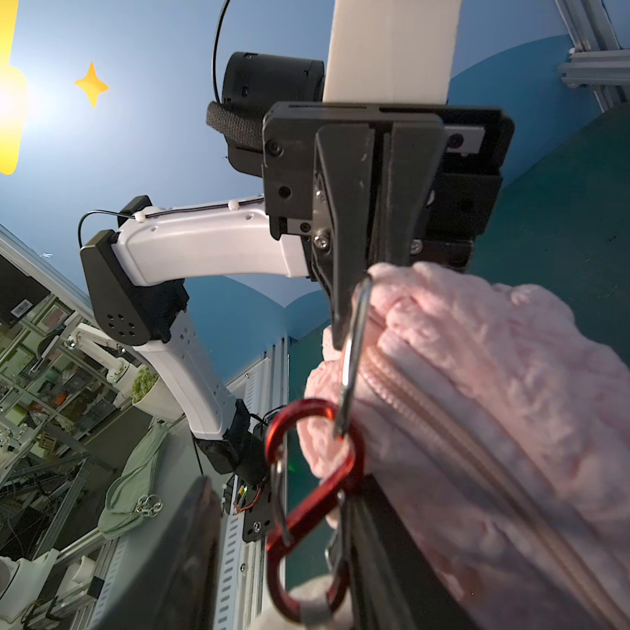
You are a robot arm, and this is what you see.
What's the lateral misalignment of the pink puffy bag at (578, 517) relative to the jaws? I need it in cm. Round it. Right 7 centimeters.
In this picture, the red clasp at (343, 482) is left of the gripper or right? Right.
